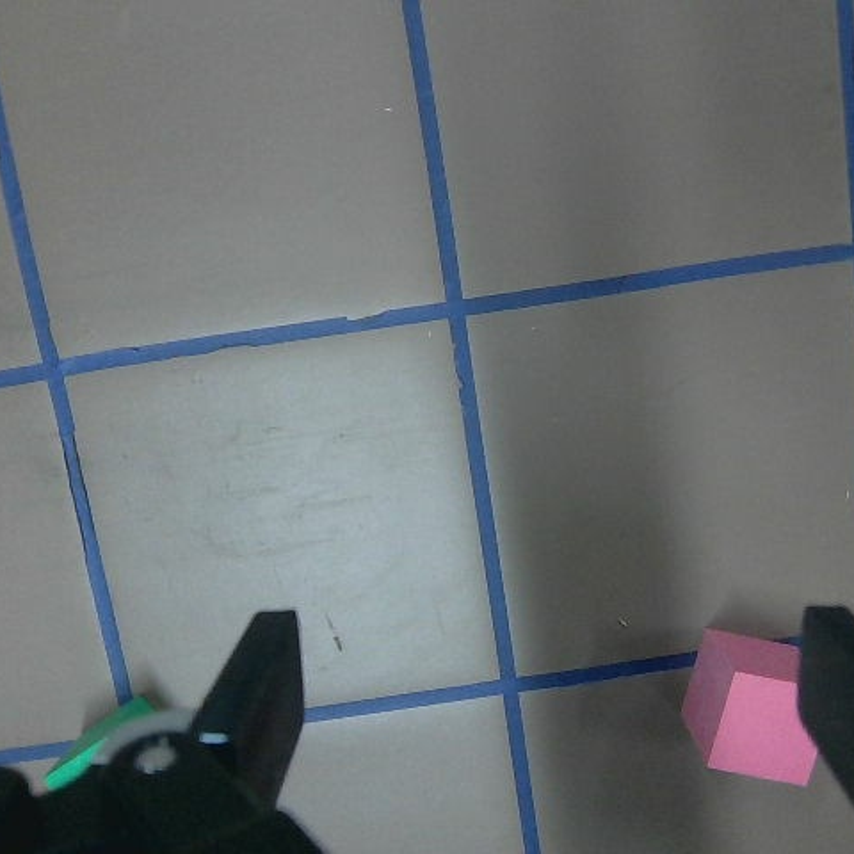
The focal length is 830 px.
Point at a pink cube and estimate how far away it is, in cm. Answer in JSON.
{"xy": [751, 712], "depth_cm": 46.5}
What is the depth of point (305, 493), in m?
0.497
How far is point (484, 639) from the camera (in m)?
0.514
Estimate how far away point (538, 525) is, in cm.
50.3
